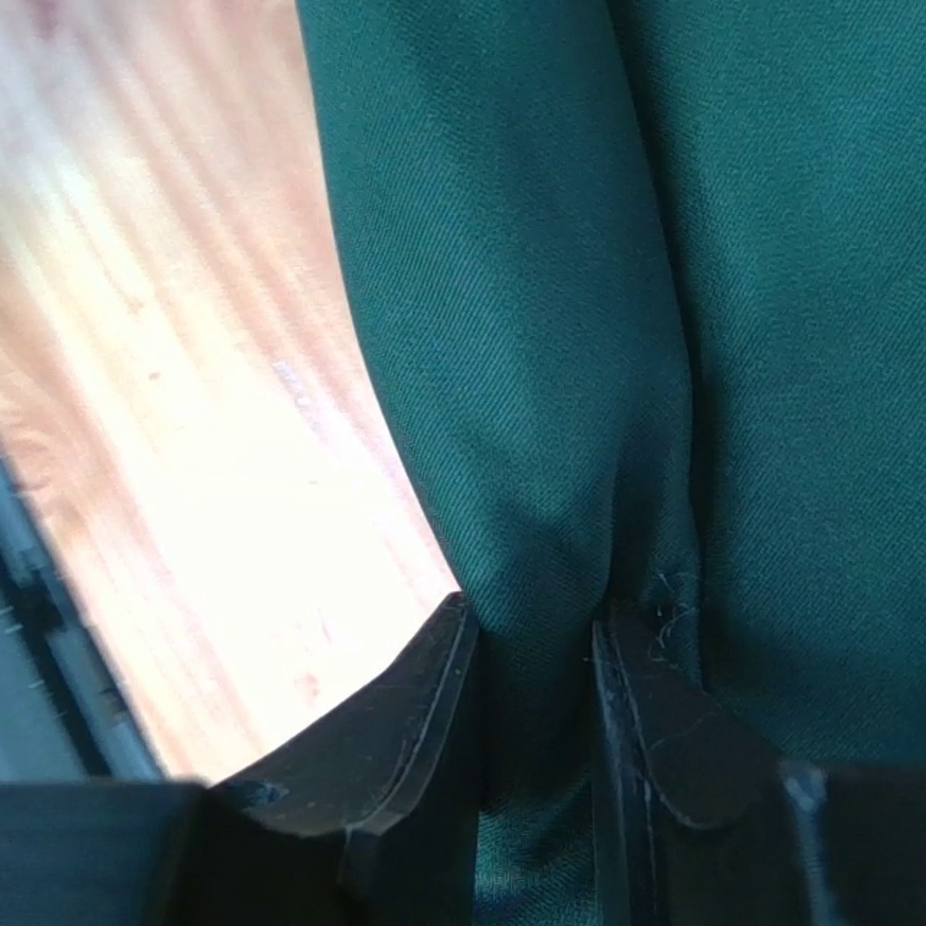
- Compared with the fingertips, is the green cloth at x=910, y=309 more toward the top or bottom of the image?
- Top
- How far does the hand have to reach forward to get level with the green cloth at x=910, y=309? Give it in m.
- 0.015 metres
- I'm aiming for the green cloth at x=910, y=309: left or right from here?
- Right
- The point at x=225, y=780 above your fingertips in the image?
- No
